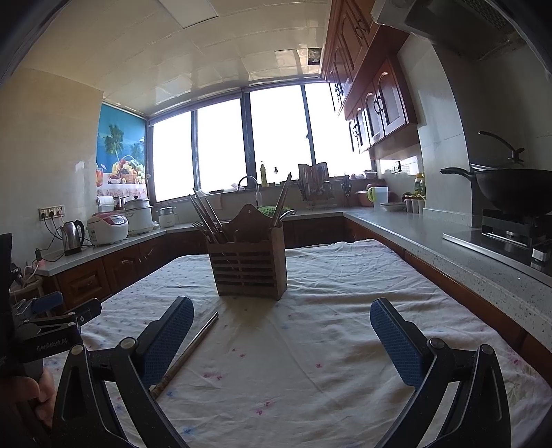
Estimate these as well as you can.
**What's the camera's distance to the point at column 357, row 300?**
~34.6 cm

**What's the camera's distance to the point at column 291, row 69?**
~171.5 cm

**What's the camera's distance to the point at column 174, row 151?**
~222.4 cm

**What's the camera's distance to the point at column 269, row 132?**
~210.3 cm

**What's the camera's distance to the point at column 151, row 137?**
~217.3 cm

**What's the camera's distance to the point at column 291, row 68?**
~169.7 cm

